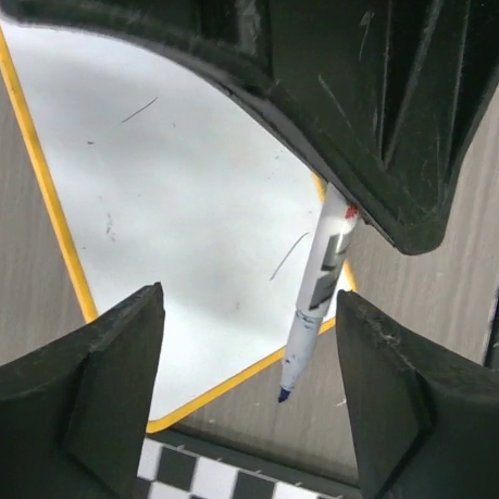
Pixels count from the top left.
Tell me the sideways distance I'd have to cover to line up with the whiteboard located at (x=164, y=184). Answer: 5.3 cm left.
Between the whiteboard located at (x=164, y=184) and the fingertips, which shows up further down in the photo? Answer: The fingertips.
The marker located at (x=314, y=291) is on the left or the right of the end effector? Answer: Right.
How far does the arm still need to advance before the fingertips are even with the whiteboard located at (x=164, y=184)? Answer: Around 13.0 cm.
